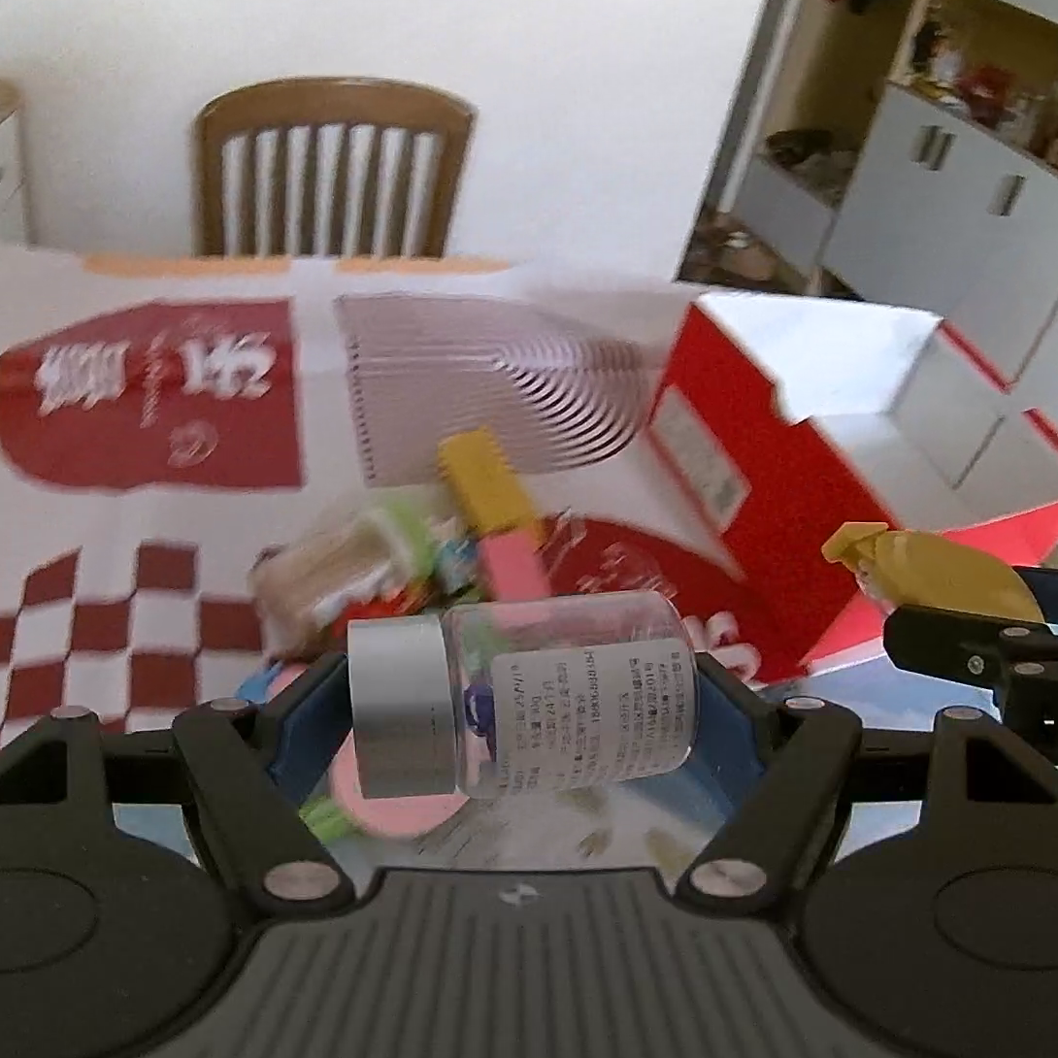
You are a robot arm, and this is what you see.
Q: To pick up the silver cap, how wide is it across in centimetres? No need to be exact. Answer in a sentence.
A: In reality, the silver cap is 2 cm wide.
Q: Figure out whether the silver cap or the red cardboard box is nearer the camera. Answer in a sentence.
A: Between the silver cap and the red cardboard box, the nearer to the camera turns out to be the silver cap.
